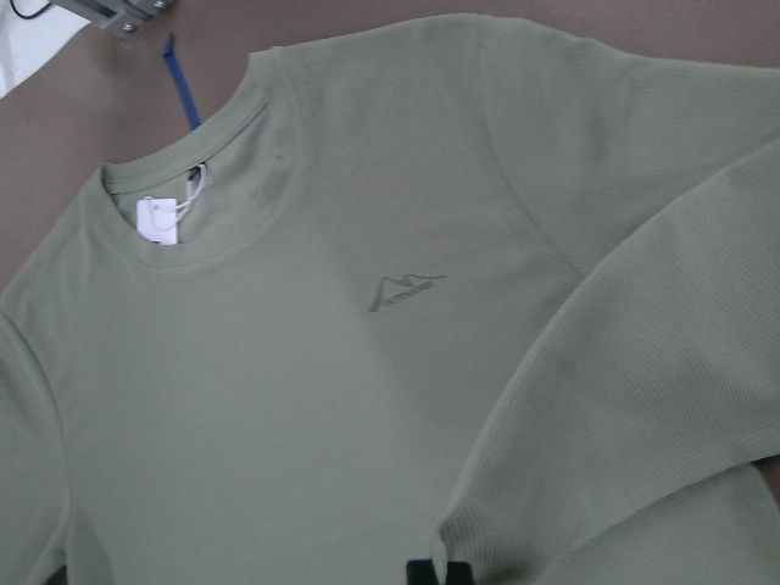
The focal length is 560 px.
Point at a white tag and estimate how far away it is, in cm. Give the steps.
Pixel: (155, 213)
Edges: (157, 199), (157, 243)
Apparent span = 243 - 199 = 44 px
Physical span ~ 3.5 cm
Distance = focal length * physical span / apparent span = 560 * 3.5 / 44 = 44.5 cm
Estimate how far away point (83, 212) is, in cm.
47.1
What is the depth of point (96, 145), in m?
0.46
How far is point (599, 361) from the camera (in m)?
0.27
